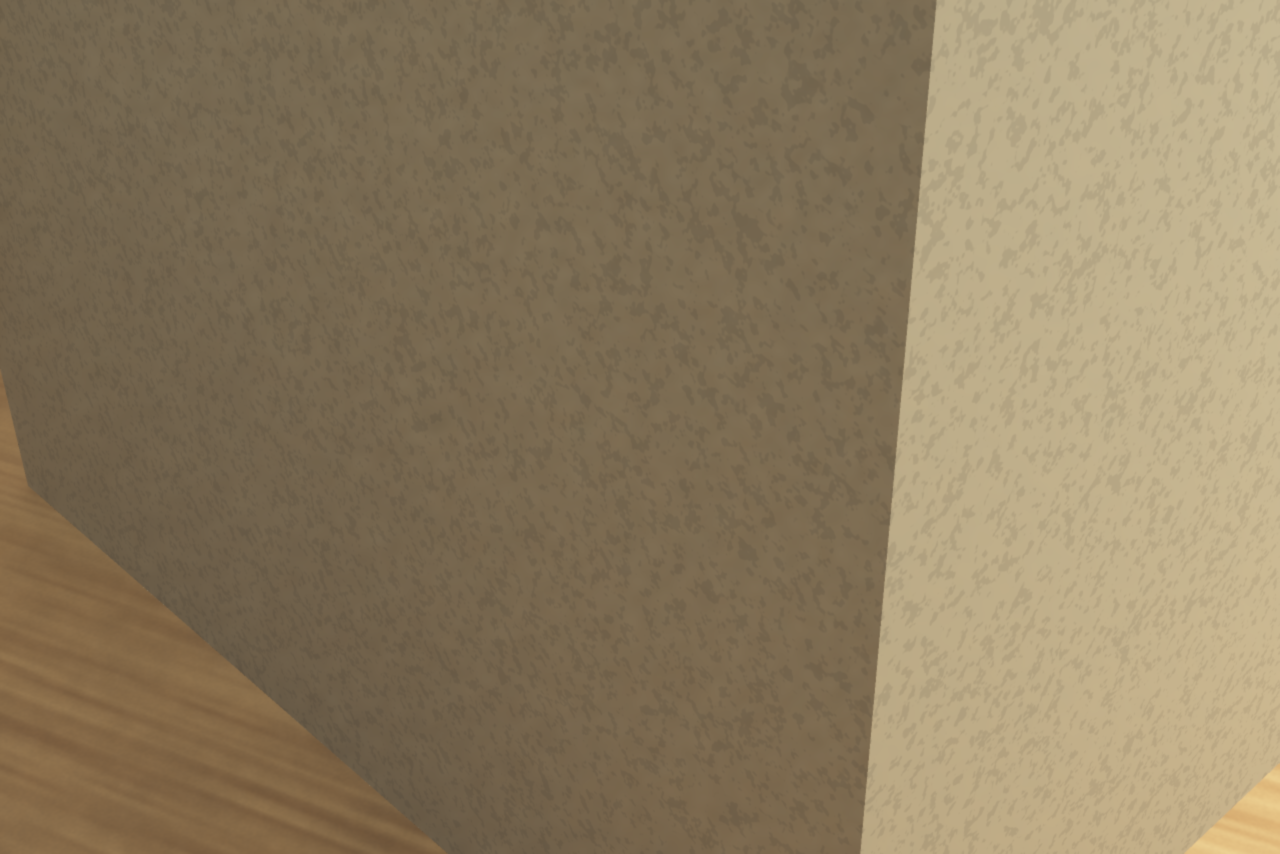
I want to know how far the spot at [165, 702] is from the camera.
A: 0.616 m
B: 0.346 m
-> B
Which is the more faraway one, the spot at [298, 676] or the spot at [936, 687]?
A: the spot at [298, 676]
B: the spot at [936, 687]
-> A
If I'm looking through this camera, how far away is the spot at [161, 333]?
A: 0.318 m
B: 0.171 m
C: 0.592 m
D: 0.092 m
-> A
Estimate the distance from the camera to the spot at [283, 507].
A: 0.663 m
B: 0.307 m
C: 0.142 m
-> B
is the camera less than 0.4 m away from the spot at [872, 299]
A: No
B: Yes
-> B
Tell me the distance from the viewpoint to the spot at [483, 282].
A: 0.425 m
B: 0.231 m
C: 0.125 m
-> B
